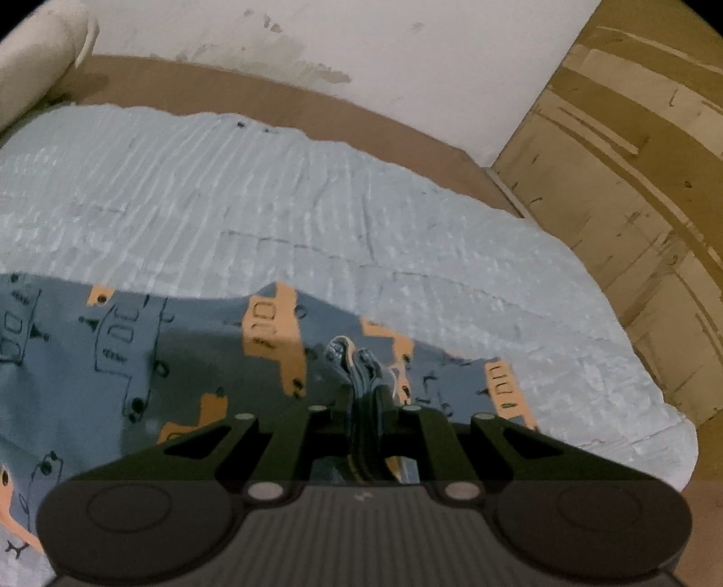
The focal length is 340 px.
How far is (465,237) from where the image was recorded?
1.567ft

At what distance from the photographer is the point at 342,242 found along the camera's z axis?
35.7cm

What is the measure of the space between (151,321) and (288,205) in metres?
0.23

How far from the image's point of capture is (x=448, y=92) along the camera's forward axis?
1129mm

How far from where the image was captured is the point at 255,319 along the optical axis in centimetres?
22.6

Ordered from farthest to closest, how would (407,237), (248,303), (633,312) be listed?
(633,312) > (407,237) > (248,303)

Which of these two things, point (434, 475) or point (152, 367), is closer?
point (434, 475)

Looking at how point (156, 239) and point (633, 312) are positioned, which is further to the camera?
point (633, 312)

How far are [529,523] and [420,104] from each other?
1.45 metres

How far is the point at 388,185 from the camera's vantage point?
485mm

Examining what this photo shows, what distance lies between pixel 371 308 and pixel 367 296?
0.01m

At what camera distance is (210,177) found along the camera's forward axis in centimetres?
33.7

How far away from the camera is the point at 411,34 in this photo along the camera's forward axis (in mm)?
931

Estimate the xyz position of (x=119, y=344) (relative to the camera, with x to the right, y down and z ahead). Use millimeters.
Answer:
(-144, 18, 159)

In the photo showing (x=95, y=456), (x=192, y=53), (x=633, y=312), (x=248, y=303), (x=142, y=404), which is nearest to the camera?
(x=95, y=456)

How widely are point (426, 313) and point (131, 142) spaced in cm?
43.6

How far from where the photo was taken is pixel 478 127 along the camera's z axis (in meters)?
1.25

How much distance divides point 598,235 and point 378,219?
0.83 m

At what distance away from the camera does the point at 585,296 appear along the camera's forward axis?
22.60 inches

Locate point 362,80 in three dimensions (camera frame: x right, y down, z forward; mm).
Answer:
(-11, -902, 1072)

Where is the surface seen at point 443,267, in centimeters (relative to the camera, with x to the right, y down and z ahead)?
(9.6, -5.6, 40.2)

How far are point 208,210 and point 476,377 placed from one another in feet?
0.99

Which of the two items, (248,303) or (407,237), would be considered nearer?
(248,303)
